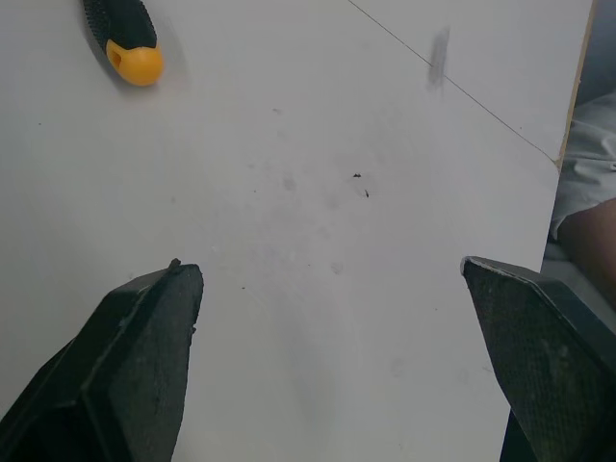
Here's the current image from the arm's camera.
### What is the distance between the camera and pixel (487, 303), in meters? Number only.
0.090

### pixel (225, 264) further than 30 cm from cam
No

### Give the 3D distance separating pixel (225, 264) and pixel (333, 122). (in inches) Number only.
4.3

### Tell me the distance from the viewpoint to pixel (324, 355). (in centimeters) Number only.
17.9

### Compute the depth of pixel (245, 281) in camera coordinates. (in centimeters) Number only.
17.6

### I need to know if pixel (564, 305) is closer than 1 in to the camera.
No

